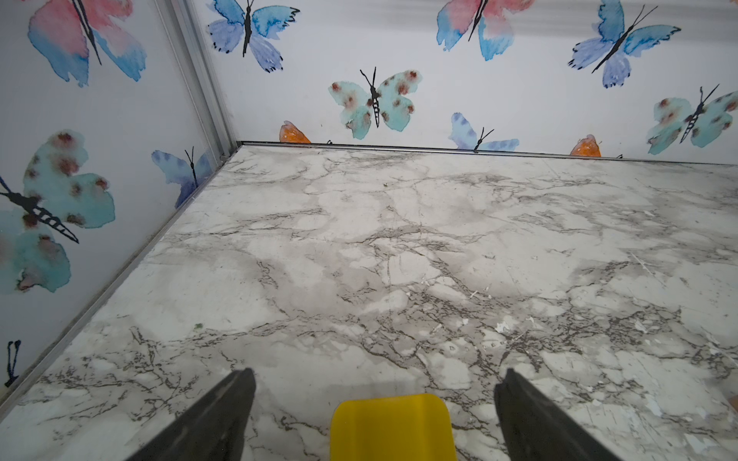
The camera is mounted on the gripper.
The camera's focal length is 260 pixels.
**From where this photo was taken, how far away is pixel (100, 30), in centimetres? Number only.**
27.5

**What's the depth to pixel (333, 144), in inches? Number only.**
18.8

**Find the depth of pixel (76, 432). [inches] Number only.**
6.2

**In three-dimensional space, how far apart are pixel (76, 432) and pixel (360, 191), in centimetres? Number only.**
30.5

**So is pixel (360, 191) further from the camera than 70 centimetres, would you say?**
no

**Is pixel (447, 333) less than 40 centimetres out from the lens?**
yes

